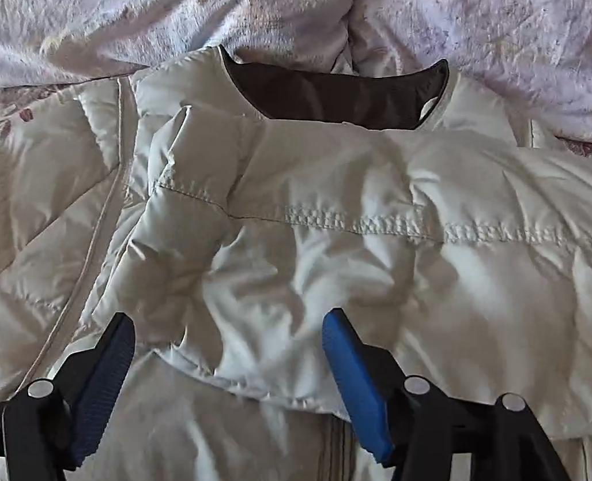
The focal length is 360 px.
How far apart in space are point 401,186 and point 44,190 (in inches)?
9.14

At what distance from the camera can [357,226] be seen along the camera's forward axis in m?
0.172

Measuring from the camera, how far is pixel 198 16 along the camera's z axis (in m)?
0.264

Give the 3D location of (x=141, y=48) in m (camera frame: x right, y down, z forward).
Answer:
(-0.148, -0.195, 0.292)

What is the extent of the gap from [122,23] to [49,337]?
11.64 inches

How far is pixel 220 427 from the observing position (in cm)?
12.3

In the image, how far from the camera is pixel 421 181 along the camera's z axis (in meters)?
0.182

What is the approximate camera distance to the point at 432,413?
7.2 cm

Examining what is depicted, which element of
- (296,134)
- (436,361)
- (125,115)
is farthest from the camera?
(125,115)

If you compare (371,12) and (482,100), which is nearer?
(482,100)

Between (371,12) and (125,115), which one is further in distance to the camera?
(371,12)

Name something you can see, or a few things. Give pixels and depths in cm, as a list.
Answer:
- sleeve [431,267]: 16.2 cm
- jacket [287,255]: 16.5 cm
- dark collar [334,98]: 26.4 cm

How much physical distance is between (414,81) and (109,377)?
0.305 m

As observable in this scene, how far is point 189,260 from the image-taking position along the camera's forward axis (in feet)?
0.518

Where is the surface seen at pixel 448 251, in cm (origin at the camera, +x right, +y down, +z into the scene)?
(7.6, 0.6, 16.5)

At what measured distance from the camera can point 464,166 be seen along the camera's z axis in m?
0.184

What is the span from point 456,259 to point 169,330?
13.9 cm

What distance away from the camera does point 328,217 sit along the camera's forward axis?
0.569ft
